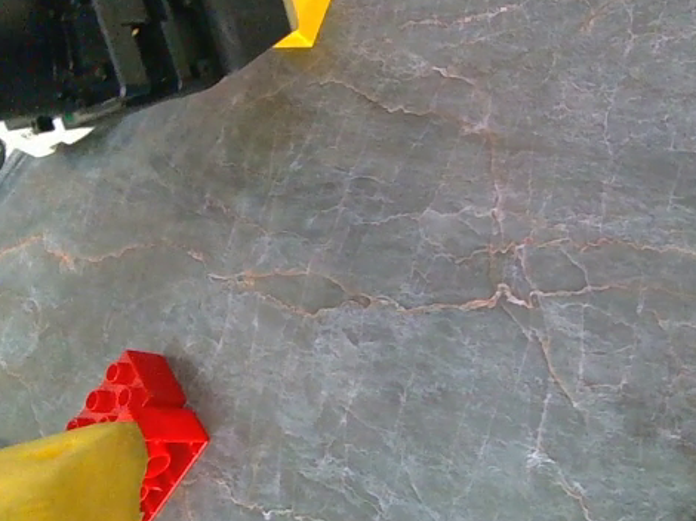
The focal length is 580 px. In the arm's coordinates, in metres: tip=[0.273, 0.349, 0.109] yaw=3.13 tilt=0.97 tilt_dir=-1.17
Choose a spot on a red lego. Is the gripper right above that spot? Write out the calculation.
Red lego: pixel (141, 407)
Where the gripper would land: (595, 461)
Error right in the picture ≈ -0.177 m
Error up in the picture ≈ 0.022 m
Picture right, in the arm's axes = (cos(yaw), sin(yaw)) = (cos(3.13), sin(3.13)) = (-1.000, 0.012)
Picture up, in the arm's axes = (-sin(yaw), cos(yaw)) = (-0.012, -1.000)
Move = error right * picture right + error up * picture up = -0.177 * (-1.000, 0.012) + 0.022 * (-0.012, -1.000) = (0.177, -0.024) m
Goal = tip + move = (0.273, 0.349) + (0.177, -0.024) = (0.450, 0.325) m
Length of the move = sqrt(0.177^2 + (-0.024)^2) = 0.179 m
Lined up (within 0.02 m)? 0.179 >= 0.02, so no
